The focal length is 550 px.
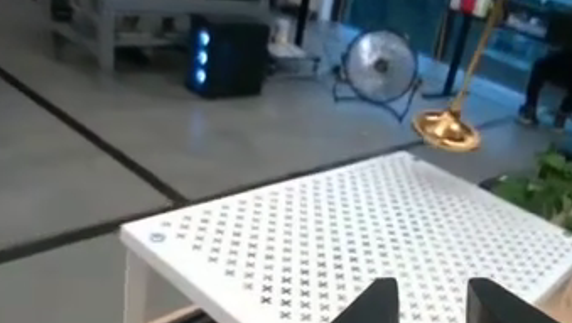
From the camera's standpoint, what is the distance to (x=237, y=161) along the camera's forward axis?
9.596 feet

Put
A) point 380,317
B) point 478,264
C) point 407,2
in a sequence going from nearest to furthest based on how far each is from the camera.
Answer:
point 380,317 → point 478,264 → point 407,2

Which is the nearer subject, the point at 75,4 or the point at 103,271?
the point at 103,271

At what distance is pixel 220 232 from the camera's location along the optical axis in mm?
377

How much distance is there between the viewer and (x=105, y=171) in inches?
103.28

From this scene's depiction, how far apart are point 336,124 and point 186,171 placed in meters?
1.281

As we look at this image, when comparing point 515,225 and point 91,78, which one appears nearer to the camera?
point 515,225

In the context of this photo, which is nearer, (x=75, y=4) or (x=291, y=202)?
(x=291, y=202)

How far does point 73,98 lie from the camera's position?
11.008 feet

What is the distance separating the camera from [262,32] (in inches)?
151.58

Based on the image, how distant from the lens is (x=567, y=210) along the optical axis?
637mm

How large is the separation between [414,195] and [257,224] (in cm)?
16.5

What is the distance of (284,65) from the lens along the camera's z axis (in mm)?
4629

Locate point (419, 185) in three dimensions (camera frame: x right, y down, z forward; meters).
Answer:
(0.128, 0.022, 0.511)

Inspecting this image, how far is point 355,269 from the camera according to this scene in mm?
359

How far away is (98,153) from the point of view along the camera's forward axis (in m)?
2.791

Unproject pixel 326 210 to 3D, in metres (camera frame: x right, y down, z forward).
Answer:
(0.033, 0.039, 0.434)

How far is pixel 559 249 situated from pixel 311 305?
0.246 m

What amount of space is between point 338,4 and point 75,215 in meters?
3.719

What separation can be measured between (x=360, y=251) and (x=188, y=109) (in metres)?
3.218

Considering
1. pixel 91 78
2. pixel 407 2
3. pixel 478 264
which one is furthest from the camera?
pixel 407 2

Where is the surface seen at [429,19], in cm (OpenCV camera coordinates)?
(132.3, -130.3, 499.0)

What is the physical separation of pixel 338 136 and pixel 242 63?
34.47 inches
